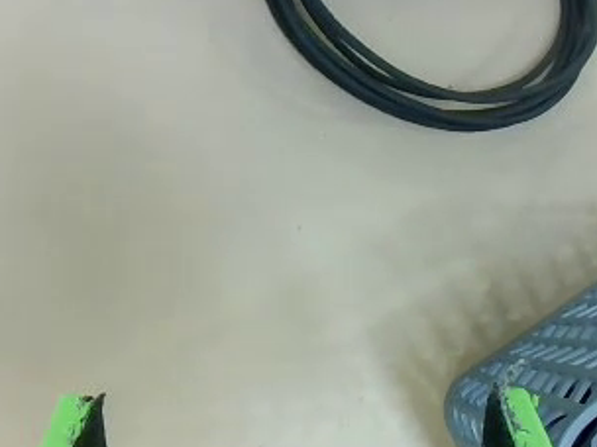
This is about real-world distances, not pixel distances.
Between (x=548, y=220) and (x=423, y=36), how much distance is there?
10.9 centimetres

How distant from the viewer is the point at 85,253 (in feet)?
0.98

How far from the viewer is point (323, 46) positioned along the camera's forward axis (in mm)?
309

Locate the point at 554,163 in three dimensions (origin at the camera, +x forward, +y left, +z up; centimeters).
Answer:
(33.6, -12.7, 2.9)

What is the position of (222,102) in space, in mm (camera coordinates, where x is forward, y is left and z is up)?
(312, 34, 54)

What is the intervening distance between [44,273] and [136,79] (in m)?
0.10

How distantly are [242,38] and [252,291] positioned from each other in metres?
0.11

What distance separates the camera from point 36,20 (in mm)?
301

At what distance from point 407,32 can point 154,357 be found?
0.19 meters

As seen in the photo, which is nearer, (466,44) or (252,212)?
(252,212)

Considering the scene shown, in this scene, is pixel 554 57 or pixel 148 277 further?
pixel 554 57

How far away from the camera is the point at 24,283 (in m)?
0.29

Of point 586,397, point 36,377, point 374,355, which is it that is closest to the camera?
point 586,397

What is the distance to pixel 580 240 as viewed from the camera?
1.102 ft

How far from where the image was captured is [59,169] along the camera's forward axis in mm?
300

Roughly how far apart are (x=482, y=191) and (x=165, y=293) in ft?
0.50

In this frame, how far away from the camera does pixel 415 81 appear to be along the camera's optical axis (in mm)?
314

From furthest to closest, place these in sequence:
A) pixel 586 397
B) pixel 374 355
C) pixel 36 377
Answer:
1. pixel 374 355
2. pixel 36 377
3. pixel 586 397

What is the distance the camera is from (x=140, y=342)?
0.988 feet

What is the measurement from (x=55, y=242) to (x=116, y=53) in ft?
0.29

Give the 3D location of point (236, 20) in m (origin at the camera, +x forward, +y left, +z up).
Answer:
(0.315, 0.028, 0.093)

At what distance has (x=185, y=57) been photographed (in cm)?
31.1

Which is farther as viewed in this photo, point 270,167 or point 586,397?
point 270,167
